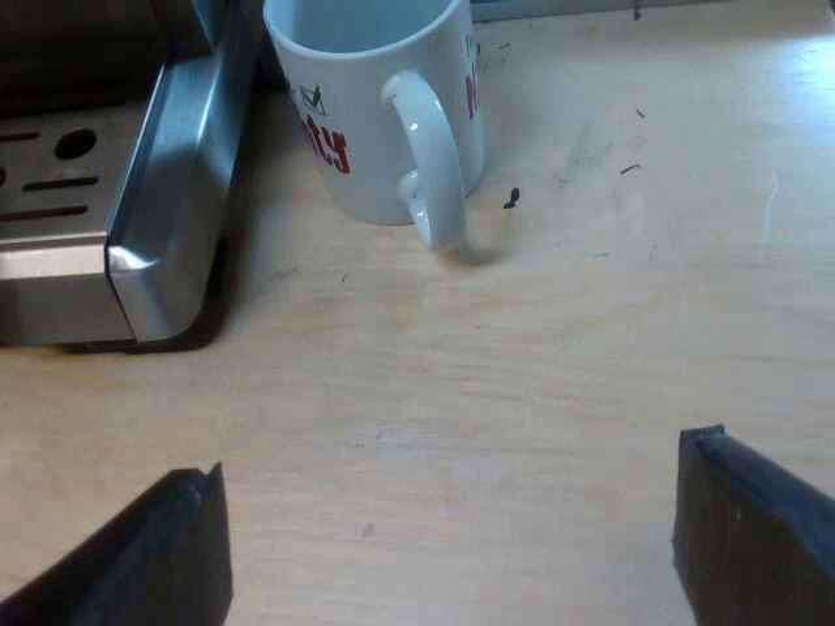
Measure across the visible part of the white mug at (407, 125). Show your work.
Actual span ~ 8.0 cm
Opposite edges: (303, 125), (483, 125)
Apparent span = 483 - 303 = 180 px
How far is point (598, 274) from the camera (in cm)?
34.0
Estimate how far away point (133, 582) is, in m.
0.080
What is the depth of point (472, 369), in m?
0.323
